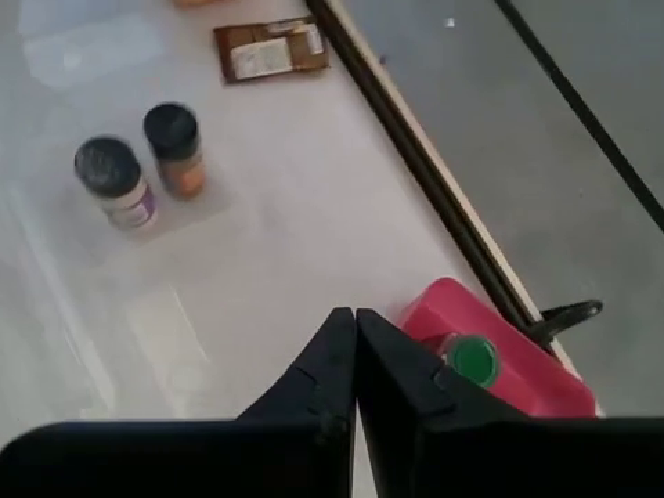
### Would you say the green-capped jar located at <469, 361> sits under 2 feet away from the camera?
Yep.

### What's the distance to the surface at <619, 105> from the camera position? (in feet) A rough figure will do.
The depth is 6 feet.

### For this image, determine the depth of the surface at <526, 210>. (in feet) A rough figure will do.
5 feet.

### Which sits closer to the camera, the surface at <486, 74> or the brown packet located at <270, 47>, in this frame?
The closer one is the brown packet located at <270, 47>.

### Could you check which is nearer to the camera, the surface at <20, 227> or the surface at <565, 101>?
Should be the surface at <20, 227>.

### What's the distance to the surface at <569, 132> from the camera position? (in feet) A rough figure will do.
6 feet or so.

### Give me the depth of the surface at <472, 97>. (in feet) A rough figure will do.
6 feet.

